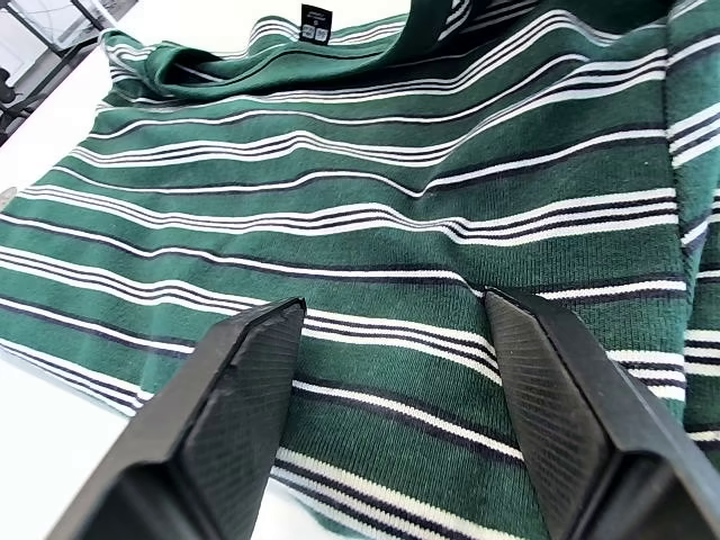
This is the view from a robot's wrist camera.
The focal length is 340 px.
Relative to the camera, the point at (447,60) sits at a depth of 157 mm.
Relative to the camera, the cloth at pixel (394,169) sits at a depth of 136 mm.
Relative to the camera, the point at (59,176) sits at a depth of 223 mm.
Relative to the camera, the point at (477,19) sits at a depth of 163 mm.
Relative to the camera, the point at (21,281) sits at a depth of 163 mm.
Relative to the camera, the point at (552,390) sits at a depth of 63 mm.
